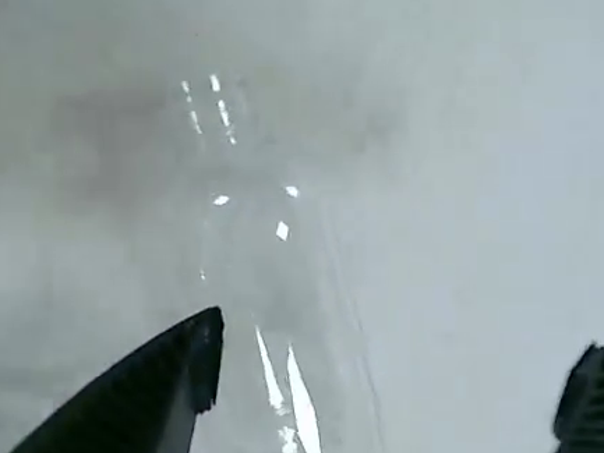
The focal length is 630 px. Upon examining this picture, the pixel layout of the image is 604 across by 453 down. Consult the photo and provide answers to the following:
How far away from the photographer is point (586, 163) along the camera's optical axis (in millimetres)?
183

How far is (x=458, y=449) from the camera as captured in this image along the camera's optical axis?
196 millimetres

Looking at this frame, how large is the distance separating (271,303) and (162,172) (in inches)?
1.84

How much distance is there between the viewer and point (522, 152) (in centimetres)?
17.6

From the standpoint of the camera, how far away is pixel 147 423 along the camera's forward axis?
0.10m

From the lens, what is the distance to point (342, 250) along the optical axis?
171 millimetres

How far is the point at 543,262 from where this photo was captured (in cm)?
18.4

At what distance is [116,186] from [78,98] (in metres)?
0.02

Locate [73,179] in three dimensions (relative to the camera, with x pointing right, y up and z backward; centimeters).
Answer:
(-5.8, 1.2, -15.8)

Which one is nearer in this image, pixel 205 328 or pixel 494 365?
pixel 205 328

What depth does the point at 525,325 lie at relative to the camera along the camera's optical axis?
189mm

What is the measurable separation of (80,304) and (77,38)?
68 mm

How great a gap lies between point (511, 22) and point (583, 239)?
6.5cm

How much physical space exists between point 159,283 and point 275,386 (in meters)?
0.04

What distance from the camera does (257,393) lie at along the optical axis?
17.6cm

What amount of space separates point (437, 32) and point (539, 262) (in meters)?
0.07

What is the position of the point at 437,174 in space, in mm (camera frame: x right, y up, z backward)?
(36, 14, -170)

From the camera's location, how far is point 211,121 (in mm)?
155

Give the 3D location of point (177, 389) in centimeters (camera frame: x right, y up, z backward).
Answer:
(-2.3, -3.0, -11.2)

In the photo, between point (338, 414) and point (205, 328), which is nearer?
point (205, 328)
